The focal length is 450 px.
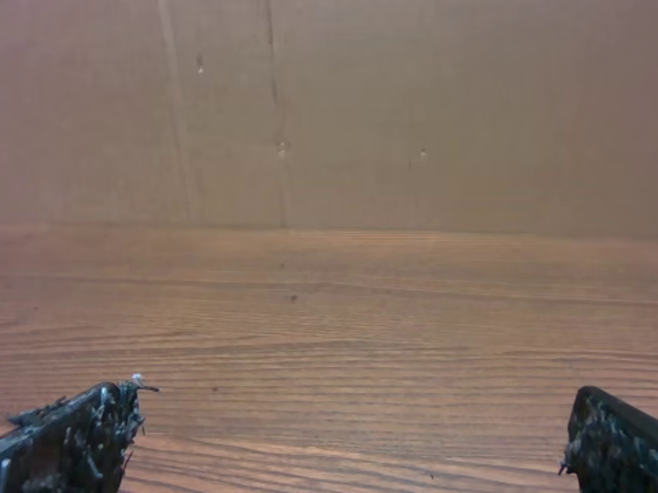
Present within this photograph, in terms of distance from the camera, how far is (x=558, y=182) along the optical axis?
22.30 inches

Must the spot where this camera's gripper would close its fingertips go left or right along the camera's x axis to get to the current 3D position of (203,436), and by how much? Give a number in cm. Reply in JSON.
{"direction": "left", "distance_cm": 9.4}

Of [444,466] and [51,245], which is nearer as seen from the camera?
[444,466]

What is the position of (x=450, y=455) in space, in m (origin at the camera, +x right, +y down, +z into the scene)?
(0.081, 0.140, 0.292)

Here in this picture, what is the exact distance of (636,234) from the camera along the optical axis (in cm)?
57.5

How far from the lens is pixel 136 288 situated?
51.9 centimetres

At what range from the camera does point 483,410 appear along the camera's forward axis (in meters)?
0.324

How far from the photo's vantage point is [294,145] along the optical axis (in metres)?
0.610

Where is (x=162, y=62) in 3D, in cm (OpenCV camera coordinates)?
(-21.8, -24.3, 59.5)

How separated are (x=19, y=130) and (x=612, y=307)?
810mm

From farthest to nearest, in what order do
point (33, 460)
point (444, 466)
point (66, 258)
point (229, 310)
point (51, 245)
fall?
point (51, 245), point (66, 258), point (229, 310), point (444, 466), point (33, 460)

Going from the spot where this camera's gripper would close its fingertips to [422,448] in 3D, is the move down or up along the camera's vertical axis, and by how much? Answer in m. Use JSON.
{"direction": "down", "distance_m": 0.103}

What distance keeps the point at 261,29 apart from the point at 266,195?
0.216m

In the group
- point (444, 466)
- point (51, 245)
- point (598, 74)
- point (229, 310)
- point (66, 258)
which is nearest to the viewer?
point (444, 466)

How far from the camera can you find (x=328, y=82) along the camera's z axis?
0.568 meters

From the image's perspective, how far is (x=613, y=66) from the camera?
1.646 feet

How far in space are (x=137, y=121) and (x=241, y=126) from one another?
0.151 metres

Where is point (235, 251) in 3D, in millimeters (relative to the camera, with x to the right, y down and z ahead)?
(-123, 6, 597)

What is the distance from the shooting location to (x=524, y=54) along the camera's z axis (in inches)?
20.22

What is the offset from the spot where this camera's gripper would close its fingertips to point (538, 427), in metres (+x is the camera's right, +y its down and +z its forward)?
(0.143, 0.095, 0.211)

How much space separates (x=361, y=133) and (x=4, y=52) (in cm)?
50.0

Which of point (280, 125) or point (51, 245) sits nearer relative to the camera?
point (280, 125)

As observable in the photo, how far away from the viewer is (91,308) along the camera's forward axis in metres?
0.484

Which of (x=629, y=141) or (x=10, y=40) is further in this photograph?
(x=10, y=40)

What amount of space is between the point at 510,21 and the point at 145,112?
1.599ft

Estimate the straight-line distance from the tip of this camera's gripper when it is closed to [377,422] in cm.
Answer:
24.8

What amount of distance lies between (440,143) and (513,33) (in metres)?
0.151
